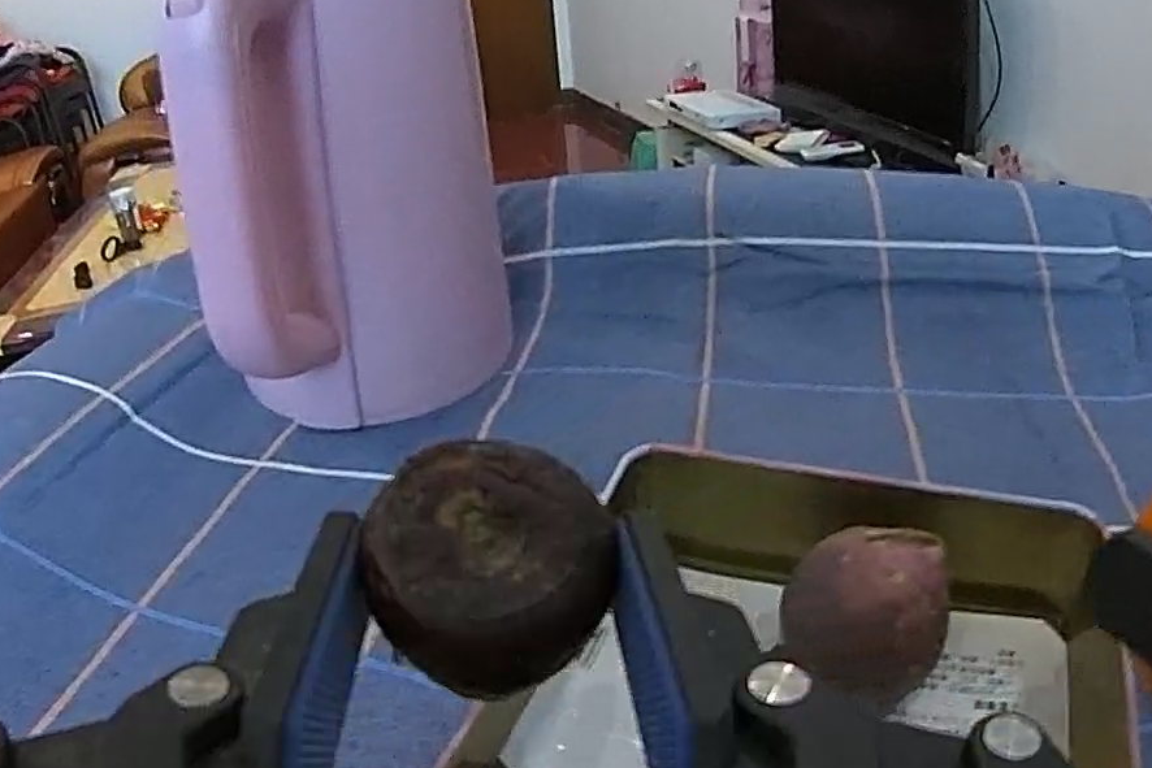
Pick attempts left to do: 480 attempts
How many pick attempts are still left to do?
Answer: There are 480 attempts left to do.
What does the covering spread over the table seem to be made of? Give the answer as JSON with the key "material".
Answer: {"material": "fabric"}
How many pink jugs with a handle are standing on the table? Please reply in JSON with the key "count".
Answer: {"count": 1}
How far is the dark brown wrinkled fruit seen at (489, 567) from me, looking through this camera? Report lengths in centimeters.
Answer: approximately 10.3 cm
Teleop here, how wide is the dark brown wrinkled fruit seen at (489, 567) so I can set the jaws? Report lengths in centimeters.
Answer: approximately 3.6 cm
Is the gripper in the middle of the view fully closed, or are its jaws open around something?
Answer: Its jaws are partly open, with a dark round object between them.
